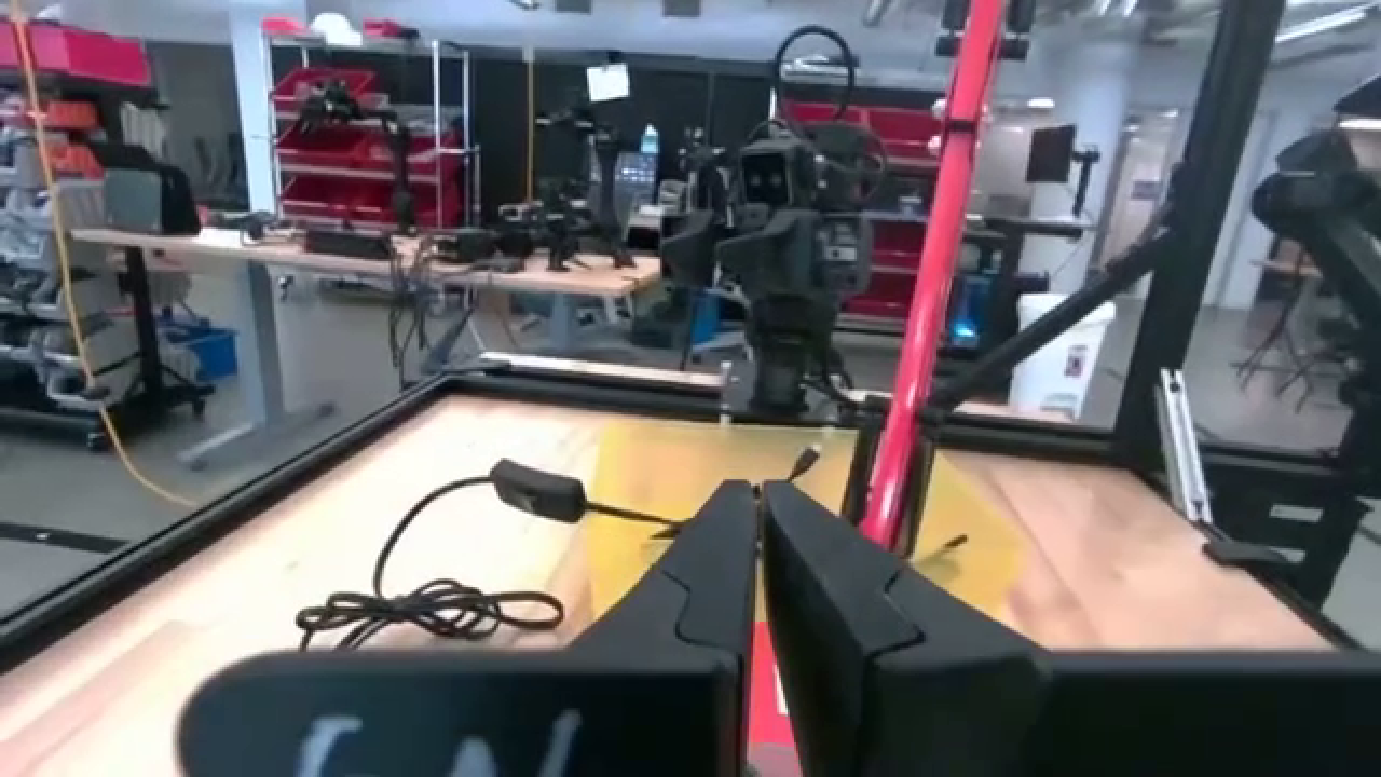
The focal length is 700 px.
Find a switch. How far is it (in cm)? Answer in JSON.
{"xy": [540, 495], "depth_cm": 39.5}
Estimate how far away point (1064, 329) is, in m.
0.68
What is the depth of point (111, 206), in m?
2.28
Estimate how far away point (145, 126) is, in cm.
250.6
